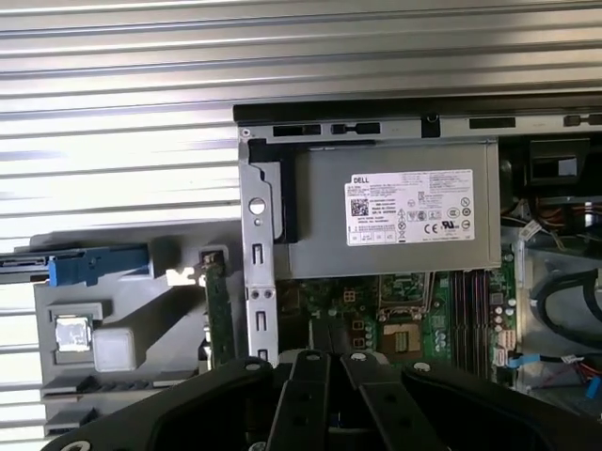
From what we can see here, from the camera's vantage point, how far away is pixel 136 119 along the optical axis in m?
0.373

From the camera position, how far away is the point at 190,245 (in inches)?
14.73

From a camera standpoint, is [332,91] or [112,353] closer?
[112,353]

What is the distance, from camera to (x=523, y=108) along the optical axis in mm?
210

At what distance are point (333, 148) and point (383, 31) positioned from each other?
22.0cm

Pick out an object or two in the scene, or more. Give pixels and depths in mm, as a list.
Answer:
- grey fixture (161, 301): 319 mm
- power supply (410, 208): 223 mm

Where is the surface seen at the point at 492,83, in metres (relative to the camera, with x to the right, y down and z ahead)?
(0.192, -0.148, 0.372)

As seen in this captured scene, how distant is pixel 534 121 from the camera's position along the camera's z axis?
0.212m

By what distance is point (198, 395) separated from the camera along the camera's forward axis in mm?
95

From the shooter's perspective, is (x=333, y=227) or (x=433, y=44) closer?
(x=333, y=227)

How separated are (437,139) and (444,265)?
0.075 meters

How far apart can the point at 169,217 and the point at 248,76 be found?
6.41 inches

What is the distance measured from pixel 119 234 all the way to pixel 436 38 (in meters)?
0.377

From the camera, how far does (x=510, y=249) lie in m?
0.374

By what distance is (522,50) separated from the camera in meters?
0.370

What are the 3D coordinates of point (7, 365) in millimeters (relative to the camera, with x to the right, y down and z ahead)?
(-307, 142, 384)

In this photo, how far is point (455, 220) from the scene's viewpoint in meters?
0.224

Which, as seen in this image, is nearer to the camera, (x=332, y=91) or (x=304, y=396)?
(x=304, y=396)
